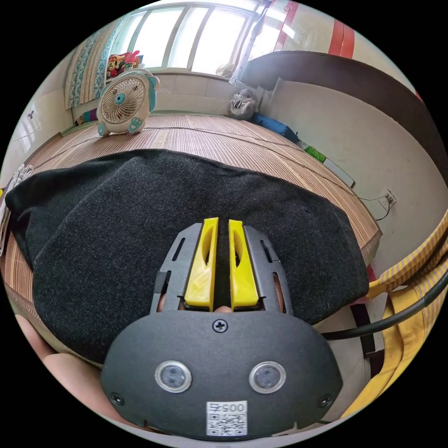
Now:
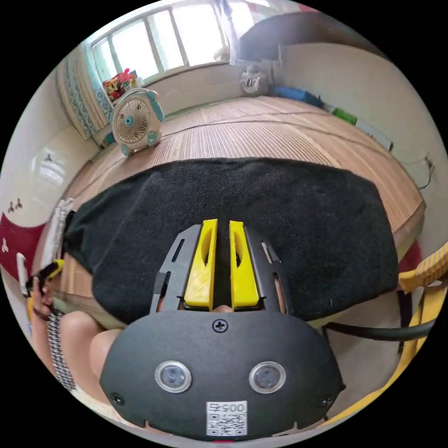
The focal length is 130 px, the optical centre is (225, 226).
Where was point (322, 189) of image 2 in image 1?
[307, 210]
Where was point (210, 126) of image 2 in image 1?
[197, 131]
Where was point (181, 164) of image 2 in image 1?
[172, 154]
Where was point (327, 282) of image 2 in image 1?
[322, 287]
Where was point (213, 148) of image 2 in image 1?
[203, 151]
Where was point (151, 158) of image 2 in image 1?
[129, 144]
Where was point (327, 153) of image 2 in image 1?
[304, 182]
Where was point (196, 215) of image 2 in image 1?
[191, 216]
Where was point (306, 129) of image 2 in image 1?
[285, 158]
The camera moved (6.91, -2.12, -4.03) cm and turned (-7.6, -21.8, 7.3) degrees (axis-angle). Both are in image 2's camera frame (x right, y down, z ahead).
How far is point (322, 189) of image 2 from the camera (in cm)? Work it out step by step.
Match in image 1: (307, 210)
Lens distortion: too large to triangulate
Estimated depth ≈ 19.9 cm
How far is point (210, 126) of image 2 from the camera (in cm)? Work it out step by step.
Match in image 1: (197, 131)
Lens distortion: too large to triangulate
Estimated depth ≈ 49.9 cm
